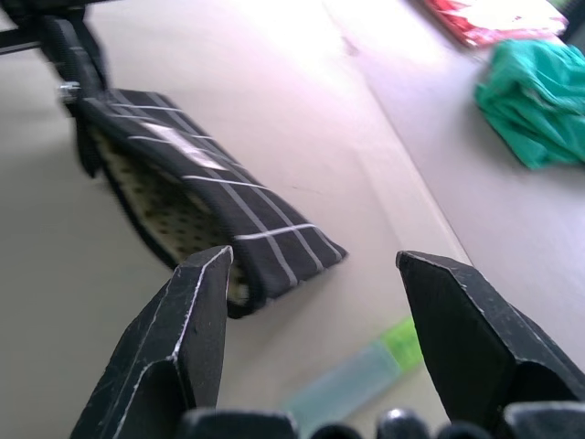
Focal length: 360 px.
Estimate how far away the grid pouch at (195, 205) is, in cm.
19.5
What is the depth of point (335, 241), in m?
0.272
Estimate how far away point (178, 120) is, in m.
0.262
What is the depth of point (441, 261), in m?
0.084
